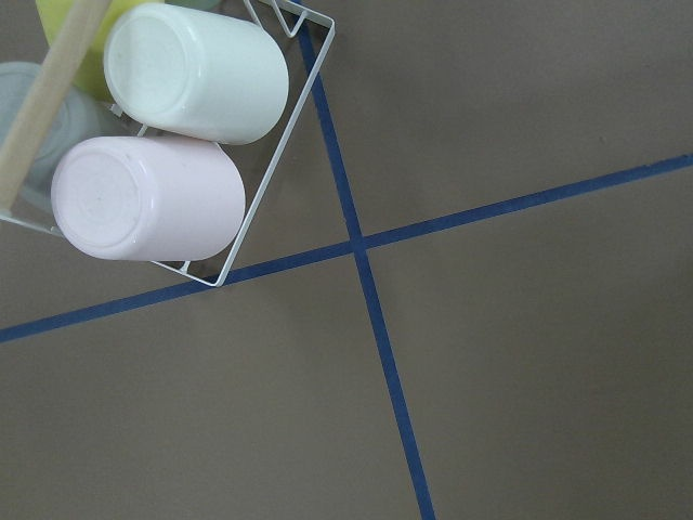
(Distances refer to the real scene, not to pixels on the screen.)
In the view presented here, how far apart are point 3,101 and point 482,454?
1.221ft

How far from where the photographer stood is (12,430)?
385 mm

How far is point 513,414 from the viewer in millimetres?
380

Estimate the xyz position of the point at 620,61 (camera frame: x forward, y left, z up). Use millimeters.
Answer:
(399, -218, 160)

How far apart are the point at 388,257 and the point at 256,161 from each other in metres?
0.128

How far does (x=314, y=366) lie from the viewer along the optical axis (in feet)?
1.264

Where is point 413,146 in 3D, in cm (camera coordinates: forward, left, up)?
(39.7, -5.2, 9.1)

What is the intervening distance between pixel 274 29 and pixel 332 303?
22.5 centimetres

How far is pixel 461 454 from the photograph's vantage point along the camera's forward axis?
0.379m

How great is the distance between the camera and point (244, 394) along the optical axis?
1.261ft

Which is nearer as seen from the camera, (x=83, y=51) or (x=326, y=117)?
(x=83, y=51)

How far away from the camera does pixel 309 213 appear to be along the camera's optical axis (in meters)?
0.395

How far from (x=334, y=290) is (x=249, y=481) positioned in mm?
157

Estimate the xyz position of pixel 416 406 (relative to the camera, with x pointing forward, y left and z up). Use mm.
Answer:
(382, -53, -109)

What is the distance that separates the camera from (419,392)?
38.3 centimetres

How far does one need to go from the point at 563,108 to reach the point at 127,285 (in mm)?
369

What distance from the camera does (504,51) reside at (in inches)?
15.80

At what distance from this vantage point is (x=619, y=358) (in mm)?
382

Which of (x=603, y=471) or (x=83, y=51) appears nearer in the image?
(x=83, y=51)

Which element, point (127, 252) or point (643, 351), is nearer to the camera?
point (127, 252)

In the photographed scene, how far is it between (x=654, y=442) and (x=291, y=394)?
275mm
